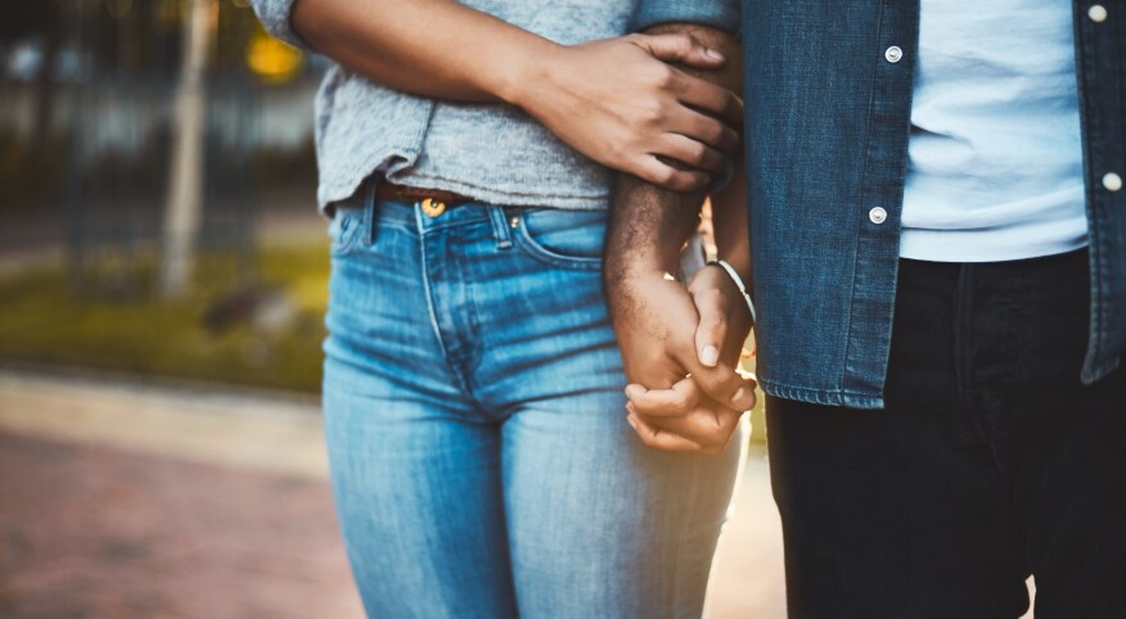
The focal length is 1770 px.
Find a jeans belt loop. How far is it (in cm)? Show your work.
Position in the image: (370, 209)
Endpoints: (370, 179), (372, 245)
Apparent size = √((372 - 370)² + (245 - 179)²) = 66 px
Actual size ≈ 5.2 cm
Distance from the camera = focal length · actual size / apparent size = 1770 · 5.2 / 66 = 139.5 cm
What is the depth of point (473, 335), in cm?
134.7
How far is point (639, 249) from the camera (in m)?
1.309
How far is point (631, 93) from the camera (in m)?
1.299
